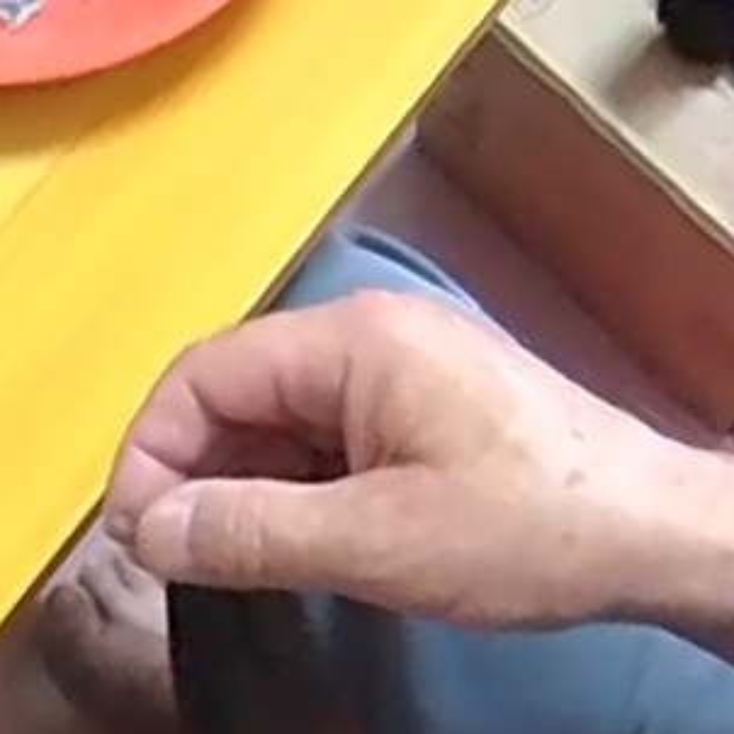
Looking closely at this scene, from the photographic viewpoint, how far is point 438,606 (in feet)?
1.096

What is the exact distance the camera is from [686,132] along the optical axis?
2.478 ft

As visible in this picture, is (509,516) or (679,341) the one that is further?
(679,341)

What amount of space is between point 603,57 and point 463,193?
250 millimetres

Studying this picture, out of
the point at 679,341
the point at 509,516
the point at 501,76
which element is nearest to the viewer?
the point at 509,516

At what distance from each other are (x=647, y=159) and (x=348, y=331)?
44.4 cm

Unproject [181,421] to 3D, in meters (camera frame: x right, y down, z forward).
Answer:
(-0.043, 0.013, 0.363)

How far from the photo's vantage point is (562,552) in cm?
32.9

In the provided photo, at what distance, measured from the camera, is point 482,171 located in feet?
3.090

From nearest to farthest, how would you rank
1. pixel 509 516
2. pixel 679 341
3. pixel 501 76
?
pixel 509 516, pixel 501 76, pixel 679 341

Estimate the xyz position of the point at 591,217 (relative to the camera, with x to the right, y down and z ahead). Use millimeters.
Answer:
(127, -84, 866)

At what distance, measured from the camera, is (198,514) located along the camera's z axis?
13.87 inches

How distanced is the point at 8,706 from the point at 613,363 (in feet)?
1.469

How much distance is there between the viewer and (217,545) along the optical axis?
0.351 meters

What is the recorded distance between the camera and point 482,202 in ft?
3.261

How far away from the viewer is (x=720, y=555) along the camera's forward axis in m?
0.333

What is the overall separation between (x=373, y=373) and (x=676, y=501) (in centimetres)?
7.1

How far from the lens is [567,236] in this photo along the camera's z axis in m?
0.926

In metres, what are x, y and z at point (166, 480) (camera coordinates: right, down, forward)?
(-0.047, 0.026, 0.364)

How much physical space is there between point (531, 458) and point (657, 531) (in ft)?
0.101

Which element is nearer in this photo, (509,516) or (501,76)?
(509,516)

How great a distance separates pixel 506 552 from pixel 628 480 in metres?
0.031

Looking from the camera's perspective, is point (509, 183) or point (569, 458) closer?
point (569, 458)
